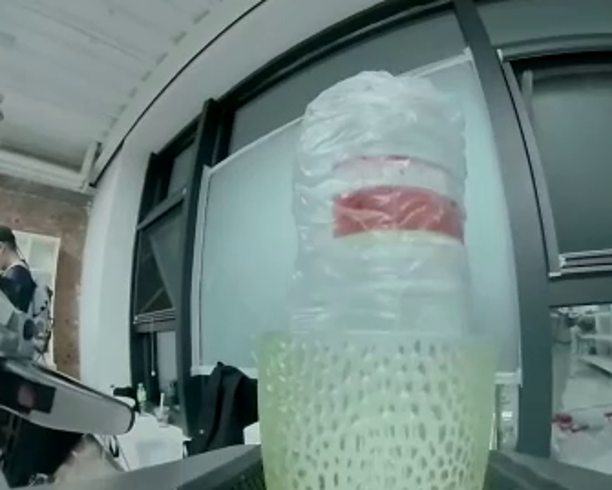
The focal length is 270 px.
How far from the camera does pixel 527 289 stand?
573mm

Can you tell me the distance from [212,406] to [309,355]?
4.149 feet

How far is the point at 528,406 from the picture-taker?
0.482 m

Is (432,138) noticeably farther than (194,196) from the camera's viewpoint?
No

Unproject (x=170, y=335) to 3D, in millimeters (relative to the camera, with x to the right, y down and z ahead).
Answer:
(-1011, 609, 1931)

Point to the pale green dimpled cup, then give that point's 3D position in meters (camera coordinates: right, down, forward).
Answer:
(377,479), at (0.015, 0.055, 0.049)

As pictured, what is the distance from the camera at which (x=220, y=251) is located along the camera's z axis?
158.9cm

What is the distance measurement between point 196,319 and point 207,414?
61.6 centimetres

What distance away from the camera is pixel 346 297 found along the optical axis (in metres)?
0.297

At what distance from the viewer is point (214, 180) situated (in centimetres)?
183.0

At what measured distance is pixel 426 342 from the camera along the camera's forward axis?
0.056m

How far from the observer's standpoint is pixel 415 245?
0.928ft

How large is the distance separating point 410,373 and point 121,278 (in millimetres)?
2614

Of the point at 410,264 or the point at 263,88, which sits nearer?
the point at 410,264

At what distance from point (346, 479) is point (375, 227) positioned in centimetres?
27.1

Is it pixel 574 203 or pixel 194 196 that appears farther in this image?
pixel 194 196

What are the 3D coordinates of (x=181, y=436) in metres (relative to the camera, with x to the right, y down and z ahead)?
(-0.772, 1.024, 1.327)

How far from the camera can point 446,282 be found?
0.923 ft
